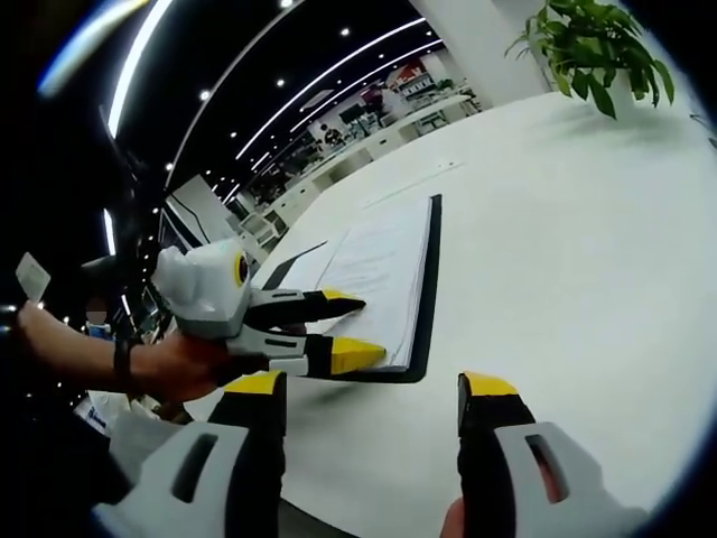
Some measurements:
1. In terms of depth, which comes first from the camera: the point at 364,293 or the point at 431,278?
The point at 431,278.
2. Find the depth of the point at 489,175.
Approx. 339mm.
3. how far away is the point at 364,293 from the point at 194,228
Approx. 4578mm.
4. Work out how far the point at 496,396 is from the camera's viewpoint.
Approx. 66mm.
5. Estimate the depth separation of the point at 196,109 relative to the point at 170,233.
Approx. 1479mm.
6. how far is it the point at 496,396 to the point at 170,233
Approx. 792mm.
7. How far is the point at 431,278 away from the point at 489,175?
Approx. 237mm.
